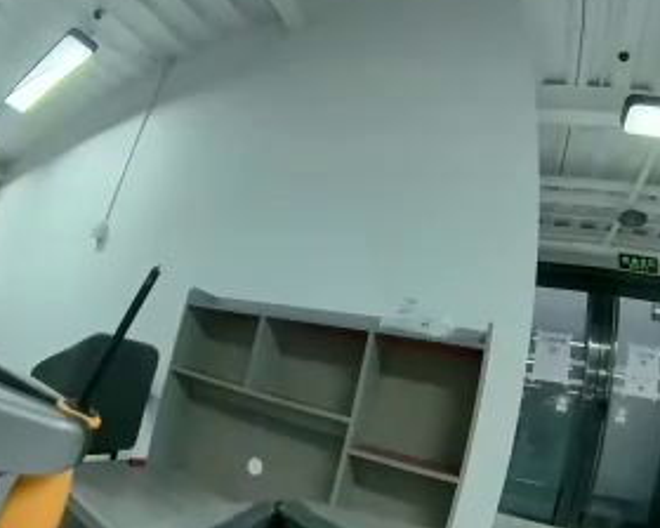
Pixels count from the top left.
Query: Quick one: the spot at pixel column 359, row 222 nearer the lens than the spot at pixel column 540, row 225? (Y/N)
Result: Y
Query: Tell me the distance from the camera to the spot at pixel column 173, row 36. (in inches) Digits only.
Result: 75.6
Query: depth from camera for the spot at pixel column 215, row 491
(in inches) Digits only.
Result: 33.8
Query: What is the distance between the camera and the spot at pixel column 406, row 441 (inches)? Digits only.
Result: 30.5
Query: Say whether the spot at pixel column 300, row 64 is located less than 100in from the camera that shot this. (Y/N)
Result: Y
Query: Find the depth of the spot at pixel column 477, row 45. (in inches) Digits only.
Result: 45.6
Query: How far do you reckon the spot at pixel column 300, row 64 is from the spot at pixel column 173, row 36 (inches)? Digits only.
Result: 42.0
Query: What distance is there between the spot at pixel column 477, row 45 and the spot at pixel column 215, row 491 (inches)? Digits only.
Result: 66.3
